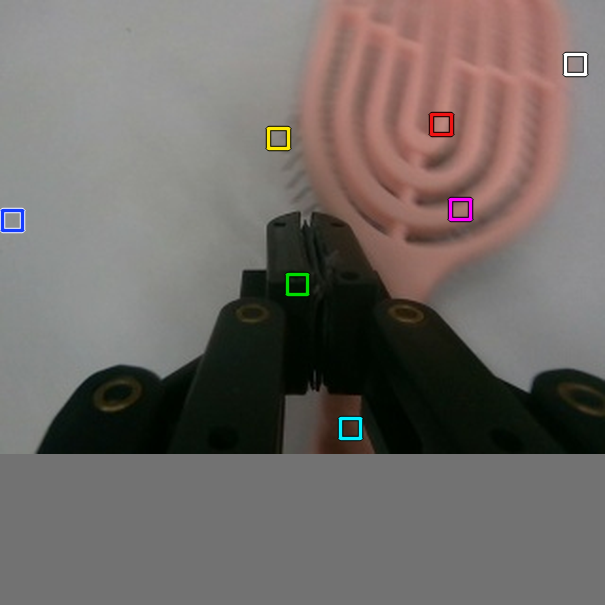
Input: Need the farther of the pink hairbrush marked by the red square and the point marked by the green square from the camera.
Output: The pink hairbrush marked by the red square is more distant.
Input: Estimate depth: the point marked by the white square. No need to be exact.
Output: Depth: 7in.
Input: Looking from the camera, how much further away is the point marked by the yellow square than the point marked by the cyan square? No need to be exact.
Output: 2in, approximately.
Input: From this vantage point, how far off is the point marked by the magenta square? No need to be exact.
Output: It's about 5in away.
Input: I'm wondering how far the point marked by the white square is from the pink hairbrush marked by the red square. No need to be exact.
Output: It's about 3in.
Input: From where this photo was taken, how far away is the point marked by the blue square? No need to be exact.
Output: I'd say 5in.
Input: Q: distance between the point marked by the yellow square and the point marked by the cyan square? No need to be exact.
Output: I get 4in.
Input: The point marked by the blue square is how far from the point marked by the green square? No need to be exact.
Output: Somewhere around 4in.
